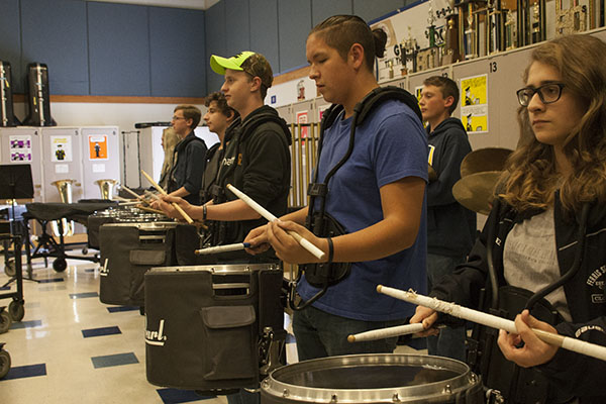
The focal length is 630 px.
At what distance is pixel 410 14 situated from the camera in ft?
21.2

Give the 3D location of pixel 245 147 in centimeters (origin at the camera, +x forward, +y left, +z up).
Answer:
(250, 23, 22)

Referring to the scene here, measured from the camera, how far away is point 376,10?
733 centimetres

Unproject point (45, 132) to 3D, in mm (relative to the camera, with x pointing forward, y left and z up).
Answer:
(10953, 4493, 1209)

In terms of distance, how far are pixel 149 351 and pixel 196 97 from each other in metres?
11.5

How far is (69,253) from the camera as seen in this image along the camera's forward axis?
9.95m

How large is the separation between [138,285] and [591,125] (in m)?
2.46

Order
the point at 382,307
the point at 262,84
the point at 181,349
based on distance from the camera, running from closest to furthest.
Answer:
the point at 382,307
the point at 181,349
the point at 262,84

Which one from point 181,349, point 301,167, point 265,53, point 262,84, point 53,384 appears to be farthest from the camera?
point 265,53

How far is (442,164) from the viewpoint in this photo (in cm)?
319

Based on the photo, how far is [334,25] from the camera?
167cm

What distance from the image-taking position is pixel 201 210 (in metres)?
2.58

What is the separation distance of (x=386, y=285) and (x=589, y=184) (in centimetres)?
57

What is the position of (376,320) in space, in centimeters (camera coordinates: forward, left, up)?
(158, -18, -30)

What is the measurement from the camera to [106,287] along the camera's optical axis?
328cm

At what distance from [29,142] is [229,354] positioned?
1014 centimetres

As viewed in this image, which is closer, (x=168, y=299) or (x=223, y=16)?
(x=168, y=299)

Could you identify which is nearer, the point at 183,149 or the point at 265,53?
the point at 183,149

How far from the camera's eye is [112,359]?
438 centimetres

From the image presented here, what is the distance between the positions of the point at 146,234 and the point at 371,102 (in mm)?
1923

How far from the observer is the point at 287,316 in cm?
536

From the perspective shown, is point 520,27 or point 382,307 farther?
point 520,27

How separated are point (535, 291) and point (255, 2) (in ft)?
32.9
